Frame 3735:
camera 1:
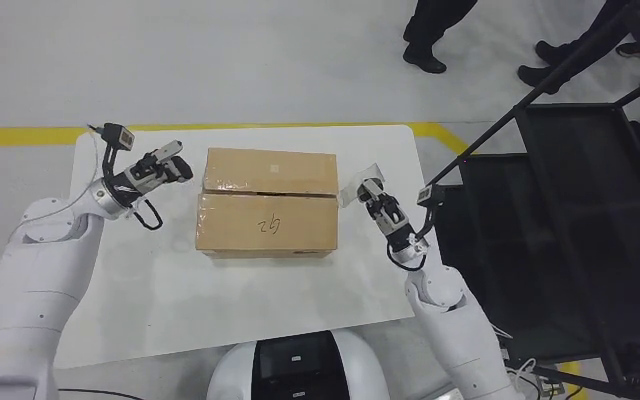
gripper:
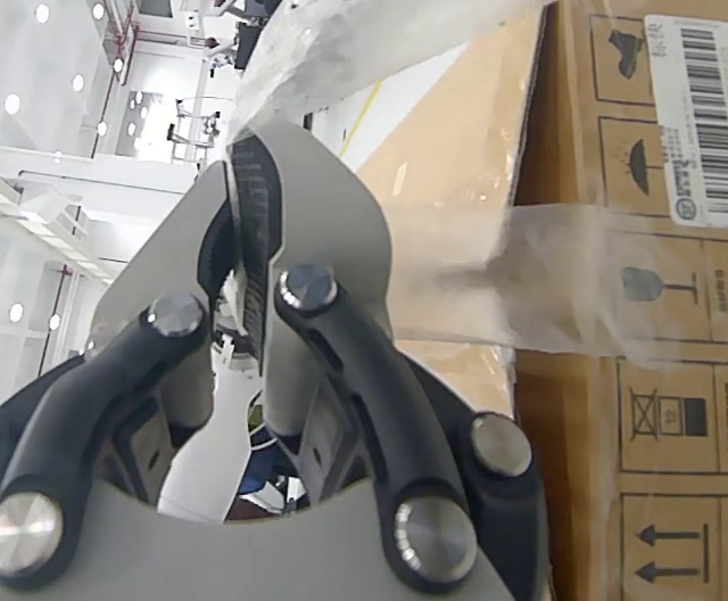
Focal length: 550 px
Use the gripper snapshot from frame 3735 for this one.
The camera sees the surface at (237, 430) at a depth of 58.3 centimetres.
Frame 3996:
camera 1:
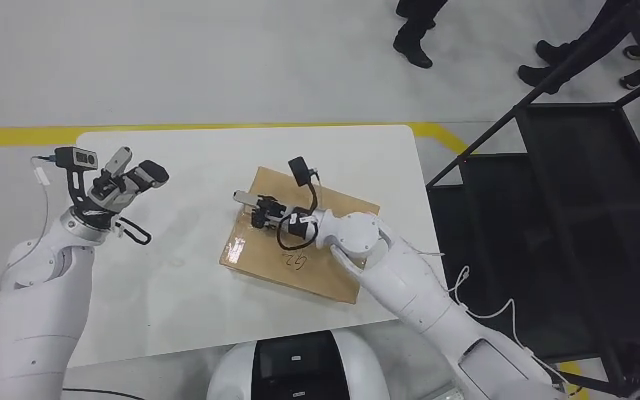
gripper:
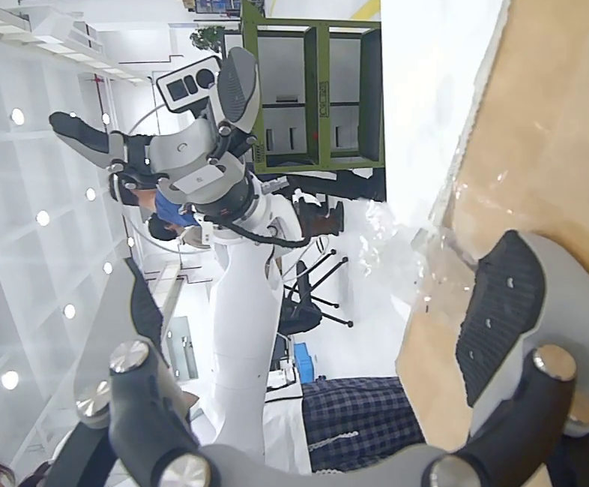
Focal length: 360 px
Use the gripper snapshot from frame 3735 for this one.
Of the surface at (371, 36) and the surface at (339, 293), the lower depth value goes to the surface at (339, 293).
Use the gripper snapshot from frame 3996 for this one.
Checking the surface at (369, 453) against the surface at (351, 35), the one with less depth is the surface at (369, 453).
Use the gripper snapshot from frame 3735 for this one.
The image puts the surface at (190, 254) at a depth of 9.8 centimetres.
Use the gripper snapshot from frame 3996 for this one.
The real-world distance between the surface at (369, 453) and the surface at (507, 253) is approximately 71.8 centimetres.
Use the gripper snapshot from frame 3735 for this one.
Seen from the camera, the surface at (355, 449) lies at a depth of 7.9 centimetres.
